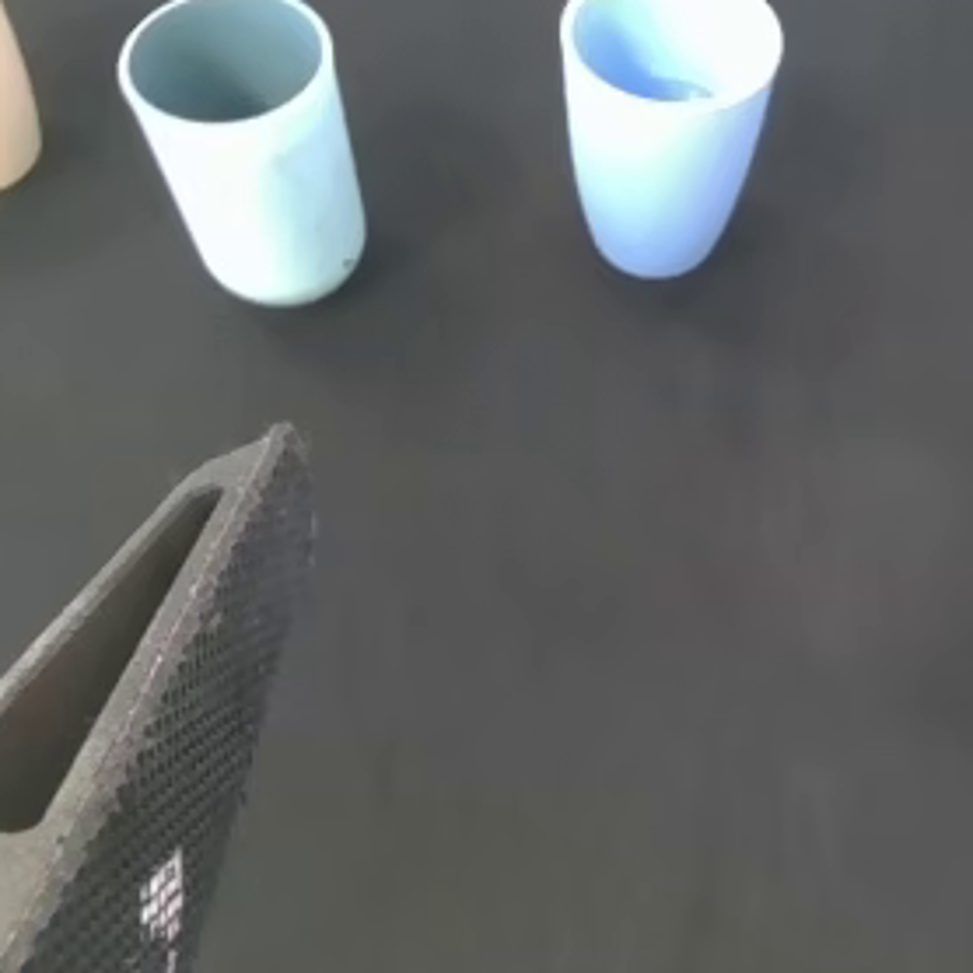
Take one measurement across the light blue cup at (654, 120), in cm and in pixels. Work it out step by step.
Physical span ≈ 7.0 cm
Endpoints: (568, 120), (761, 120)
Apparent span = 761 − 568 = 193 px
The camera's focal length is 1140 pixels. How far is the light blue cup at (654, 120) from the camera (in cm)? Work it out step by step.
Depth = focal length × physical span ÷ apparent span = 1140 × 7.0 ÷ 193 = 41.3 cm
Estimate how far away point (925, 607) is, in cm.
41.2
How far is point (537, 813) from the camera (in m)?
0.372
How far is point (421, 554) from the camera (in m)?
0.413
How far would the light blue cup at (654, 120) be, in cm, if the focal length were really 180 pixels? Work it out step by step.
Depth = focal length × physical span ÷ apparent span = 180 × 7.0 ÷ 193 = 6.5 cm
